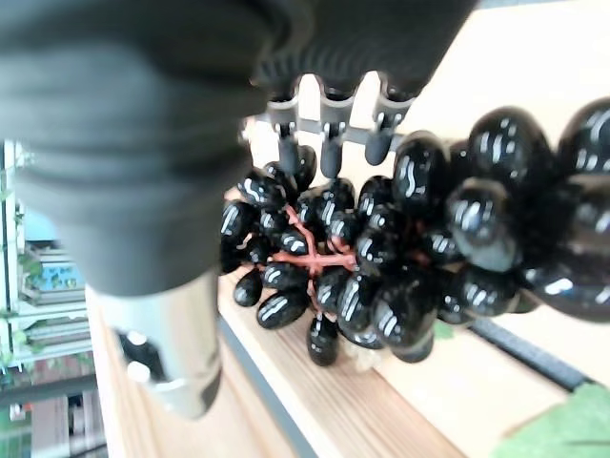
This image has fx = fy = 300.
1. depth from camera for the spot at (x=516, y=116)
(in mm)
~93 mm
2. Find the distance between the spot at (x=172, y=30) and the spot at (x=274, y=221). (in mm)
~116 mm
3. Give me the range from the camera to the spot at (x=274, y=221). (in mm)
~154 mm
4. What's the distance to the spot at (x=199, y=377) from the camera position? (in mm)
~81 mm
